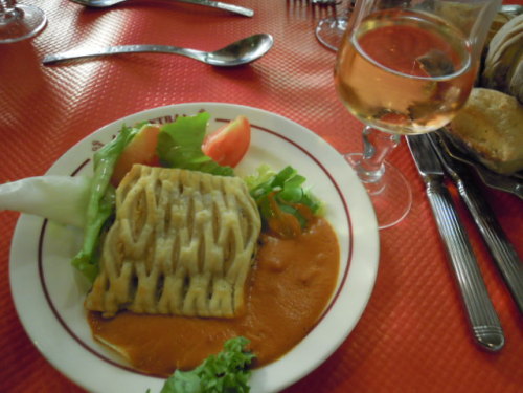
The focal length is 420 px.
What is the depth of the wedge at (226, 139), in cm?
33.1
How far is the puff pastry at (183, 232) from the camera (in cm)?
27.8
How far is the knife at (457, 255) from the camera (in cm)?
32.7
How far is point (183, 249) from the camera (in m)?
0.263
